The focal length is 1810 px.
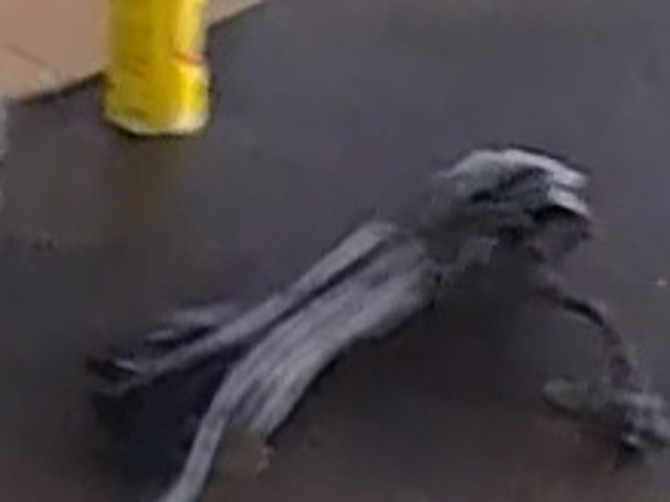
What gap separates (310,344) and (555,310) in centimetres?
20.3

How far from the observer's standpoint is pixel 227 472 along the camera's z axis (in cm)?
91.6

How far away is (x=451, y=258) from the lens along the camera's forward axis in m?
1.137

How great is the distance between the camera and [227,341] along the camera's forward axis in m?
0.956

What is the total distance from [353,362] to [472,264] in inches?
5.05

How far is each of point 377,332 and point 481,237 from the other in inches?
3.86

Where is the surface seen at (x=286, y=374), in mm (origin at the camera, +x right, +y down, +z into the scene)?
(-26, 66, 968)

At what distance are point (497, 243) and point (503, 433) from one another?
0.546 feet

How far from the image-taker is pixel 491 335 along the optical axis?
1.126m

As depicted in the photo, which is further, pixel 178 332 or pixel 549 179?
pixel 549 179

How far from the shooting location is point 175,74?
128.4 centimetres

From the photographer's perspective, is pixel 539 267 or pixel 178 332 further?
pixel 539 267

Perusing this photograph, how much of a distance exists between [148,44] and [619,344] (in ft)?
1.331

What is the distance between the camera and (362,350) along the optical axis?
1050 millimetres

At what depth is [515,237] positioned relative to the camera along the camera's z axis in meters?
1.106

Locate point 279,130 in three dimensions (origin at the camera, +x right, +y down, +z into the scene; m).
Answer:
(-0.040, -0.087, 1.312)

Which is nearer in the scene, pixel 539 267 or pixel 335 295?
pixel 335 295

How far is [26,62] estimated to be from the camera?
1.376 m

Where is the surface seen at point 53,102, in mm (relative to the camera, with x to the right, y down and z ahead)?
(-213, -113, 1360)

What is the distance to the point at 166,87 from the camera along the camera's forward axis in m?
1.301

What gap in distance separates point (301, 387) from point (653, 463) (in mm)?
191
